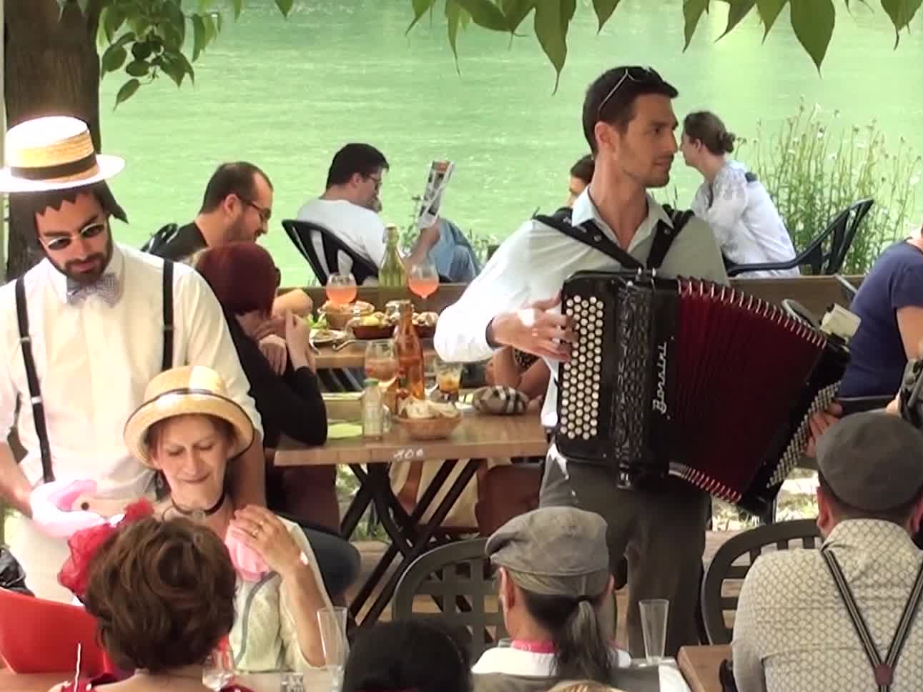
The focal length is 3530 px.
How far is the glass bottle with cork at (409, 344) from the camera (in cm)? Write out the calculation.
Edges: (405, 302), (413, 398)
True span: about 29.4 cm
Span in the image = sqrt((413 - 405)^2 + (398 - 302)^2) = 96 px
Distance = focal length * true span / span in the image = 3530 * 29.4 / 96 = 1081.1 cm
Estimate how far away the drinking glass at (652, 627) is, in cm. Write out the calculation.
Edges: (653, 599), (651, 663)
True span: about 11.9 cm
Span in the image = sqrt((653 - 651)^2 + (663 - 599)^2) = 64 px
Distance = focal length * true span / span in the image = 3530 * 11.9 / 64 = 656.4 cm
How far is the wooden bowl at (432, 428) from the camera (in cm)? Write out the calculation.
Edges: (397, 423), (460, 421)
True span: about 18.5 cm
Span in the image = sqrt((460 - 397)^2 + (423 - 421)^2) = 63 px
Distance = focal length * true span / span in the image = 3530 * 18.5 / 63 = 1036.6 cm
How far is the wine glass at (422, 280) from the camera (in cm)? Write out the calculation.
Edges: (425, 261), (425, 299)
True span: about 14.3 cm
Span in the image = 299 - 261 = 38 px
Distance = focal length * true span / span in the image = 3530 * 14.3 / 38 = 1328.4 cm
